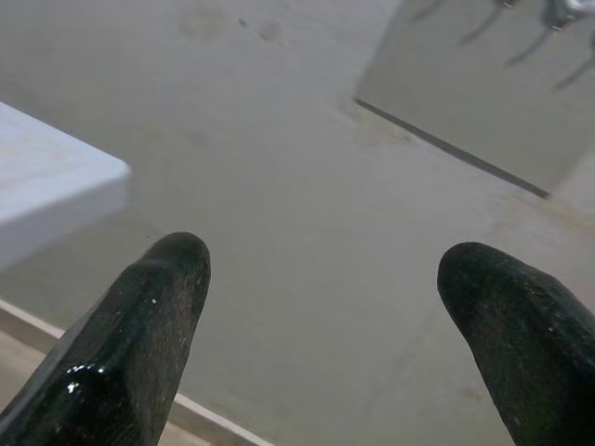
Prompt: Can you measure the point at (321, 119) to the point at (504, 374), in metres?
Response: 0.495 metres.

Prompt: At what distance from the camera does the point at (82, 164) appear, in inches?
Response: 14.1 inches.

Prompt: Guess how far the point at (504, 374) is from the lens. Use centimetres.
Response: 7.7 centimetres.

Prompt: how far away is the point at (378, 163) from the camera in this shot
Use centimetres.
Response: 54.5 centimetres.

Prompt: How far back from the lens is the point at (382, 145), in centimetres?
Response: 53.3 centimetres.

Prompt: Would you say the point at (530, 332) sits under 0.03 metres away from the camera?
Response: No.

